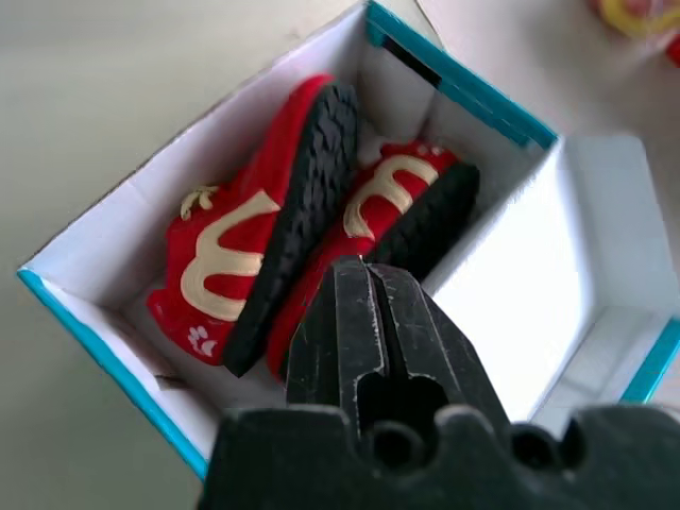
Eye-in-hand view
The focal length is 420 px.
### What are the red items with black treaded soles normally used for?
They are worn on the feet to protect them when walking.

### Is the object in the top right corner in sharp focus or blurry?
Blurry

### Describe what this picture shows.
A dark gripper is positioned over an open white box with teal edges that holds a pair of small red shoes with black soles.

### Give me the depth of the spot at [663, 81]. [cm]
Roughly 33.5 cm.

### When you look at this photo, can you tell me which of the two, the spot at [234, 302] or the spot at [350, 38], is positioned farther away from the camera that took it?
Farther: the spot at [350, 38]

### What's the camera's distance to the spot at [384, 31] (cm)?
The depth is 21.0 cm.

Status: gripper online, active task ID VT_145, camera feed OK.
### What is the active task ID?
VT_145

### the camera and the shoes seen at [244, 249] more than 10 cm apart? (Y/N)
Y

